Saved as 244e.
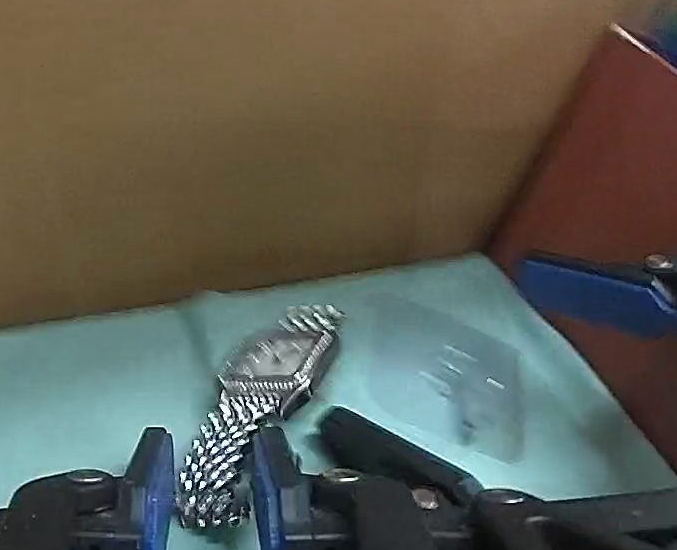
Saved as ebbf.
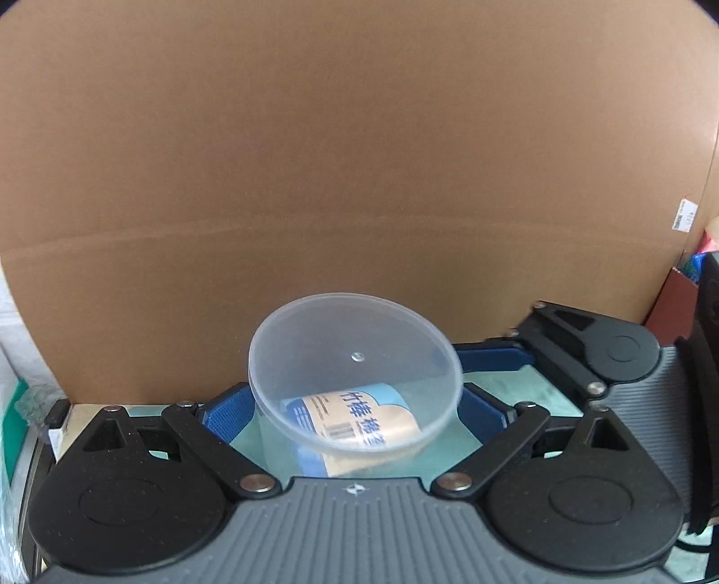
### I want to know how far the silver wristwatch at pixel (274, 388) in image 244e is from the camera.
About 18.2 cm

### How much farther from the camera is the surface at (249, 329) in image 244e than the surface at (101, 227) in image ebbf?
7.0 cm

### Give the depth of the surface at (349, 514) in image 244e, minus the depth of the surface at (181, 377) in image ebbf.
-10.7 cm

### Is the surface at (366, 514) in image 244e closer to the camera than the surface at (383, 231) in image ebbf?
Yes

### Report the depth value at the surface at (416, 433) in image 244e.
About 20.9 cm

